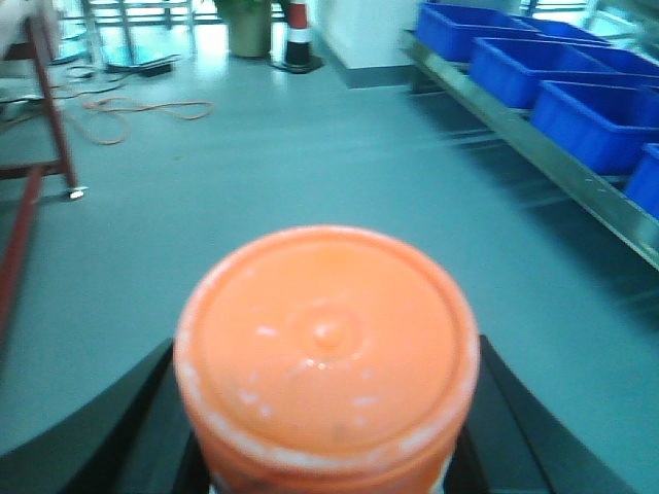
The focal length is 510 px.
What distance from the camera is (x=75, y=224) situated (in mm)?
1705

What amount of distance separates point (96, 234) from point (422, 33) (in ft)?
5.26

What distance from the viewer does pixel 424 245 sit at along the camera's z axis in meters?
1.77

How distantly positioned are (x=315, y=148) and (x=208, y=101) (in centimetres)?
62.3

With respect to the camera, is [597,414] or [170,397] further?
[597,414]

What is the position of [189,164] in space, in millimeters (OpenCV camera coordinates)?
(-507, -243, 2031)

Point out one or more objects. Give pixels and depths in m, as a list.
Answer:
- orange-lidded jar (326, 350): 0.092 m

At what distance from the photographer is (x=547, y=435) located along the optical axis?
0.09 meters

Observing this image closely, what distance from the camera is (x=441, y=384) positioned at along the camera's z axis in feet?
0.28

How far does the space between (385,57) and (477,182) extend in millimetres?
898

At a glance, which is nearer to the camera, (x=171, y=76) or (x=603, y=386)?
(x=603, y=386)

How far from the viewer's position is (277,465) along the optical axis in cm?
7.9

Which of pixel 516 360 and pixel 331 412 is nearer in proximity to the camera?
pixel 331 412

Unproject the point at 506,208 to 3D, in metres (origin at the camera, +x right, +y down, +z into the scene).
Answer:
(0.730, -0.065, 1.986)

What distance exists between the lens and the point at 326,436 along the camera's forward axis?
0.08 metres

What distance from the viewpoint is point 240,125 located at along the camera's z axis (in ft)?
7.54

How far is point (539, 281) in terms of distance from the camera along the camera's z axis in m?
1.69

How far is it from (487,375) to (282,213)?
1.75 metres
